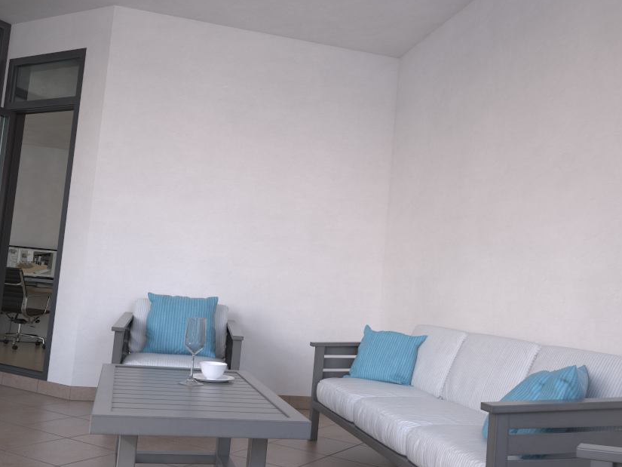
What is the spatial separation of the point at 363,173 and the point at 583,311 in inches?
105

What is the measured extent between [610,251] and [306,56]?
317 cm

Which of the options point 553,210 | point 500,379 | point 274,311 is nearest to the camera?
point 500,379

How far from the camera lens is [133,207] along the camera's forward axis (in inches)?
194

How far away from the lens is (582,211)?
311cm

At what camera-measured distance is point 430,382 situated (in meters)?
3.72

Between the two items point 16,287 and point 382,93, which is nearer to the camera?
point 382,93

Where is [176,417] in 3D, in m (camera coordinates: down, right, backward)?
(0.59, -0.43, -2.13)

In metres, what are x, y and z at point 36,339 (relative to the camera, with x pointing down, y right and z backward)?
(1.33, -3.46, -8.43)

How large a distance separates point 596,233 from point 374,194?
2584mm

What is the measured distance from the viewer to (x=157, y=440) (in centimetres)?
377

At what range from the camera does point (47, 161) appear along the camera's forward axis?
9354 millimetres

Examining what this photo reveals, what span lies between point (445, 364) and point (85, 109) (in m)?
3.22

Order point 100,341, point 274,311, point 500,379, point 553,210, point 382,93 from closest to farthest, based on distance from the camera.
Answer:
point 500,379 → point 553,210 → point 100,341 → point 274,311 → point 382,93

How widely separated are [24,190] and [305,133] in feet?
18.2

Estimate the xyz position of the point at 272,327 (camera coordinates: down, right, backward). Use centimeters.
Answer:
(72, -30, -515)

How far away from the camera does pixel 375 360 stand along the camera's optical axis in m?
4.00

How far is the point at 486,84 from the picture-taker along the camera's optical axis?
13.5 ft

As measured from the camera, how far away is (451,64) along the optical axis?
4613 mm

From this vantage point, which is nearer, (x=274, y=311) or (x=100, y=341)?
(x=100, y=341)

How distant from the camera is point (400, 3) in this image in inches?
178

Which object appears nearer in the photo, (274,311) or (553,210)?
(553,210)

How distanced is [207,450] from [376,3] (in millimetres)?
3077
